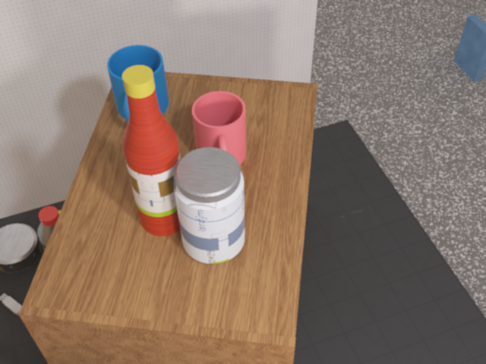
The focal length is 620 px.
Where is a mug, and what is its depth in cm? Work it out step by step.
Position in the image: (220, 114)
Edge pixels: (194, 128), (245, 128)
Size in pixels = 245 - 194 = 51 px
Real size ≈ 6.6 cm
Distance = focal length · real size / size in pixels = 620 · 6.6 / 51 = 80.2 cm
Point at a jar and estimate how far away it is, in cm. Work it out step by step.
Position in the image: (210, 204)
Edge pixels: (177, 206), (243, 204)
Size in pixels = √((243 - 177)² + (206 - 204)²) = 66 px
Real size ≈ 7.3 cm
Distance = focal length · real size / size in pixels = 620 · 7.3 / 66 = 68.6 cm
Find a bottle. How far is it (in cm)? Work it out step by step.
Position in the image: (150, 154)
Edge pixels: (125, 156), (178, 144)
Size in pixels = √((178 - 125)² + (156 - 144)²) = 54 px
Real size ≈ 5.8 cm
Distance = focal length · real size / size in pixels = 620 · 5.8 / 54 = 66.6 cm
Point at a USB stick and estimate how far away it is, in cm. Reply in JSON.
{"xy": [11, 303], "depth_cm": 102.5}
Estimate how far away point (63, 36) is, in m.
1.150
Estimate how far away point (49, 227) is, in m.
0.986
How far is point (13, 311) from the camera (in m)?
1.019
